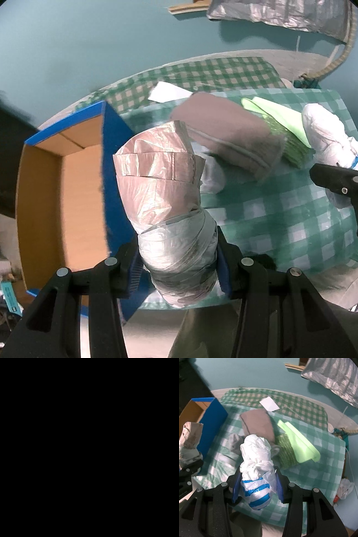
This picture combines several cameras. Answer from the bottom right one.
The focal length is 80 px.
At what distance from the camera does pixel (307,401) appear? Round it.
69 cm.
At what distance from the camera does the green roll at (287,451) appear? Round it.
26 cm.
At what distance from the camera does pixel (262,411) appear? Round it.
29 cm.
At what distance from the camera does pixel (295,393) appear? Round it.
68 cm.
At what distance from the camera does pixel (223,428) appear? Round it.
30 cm.
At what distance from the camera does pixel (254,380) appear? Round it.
63 cm.
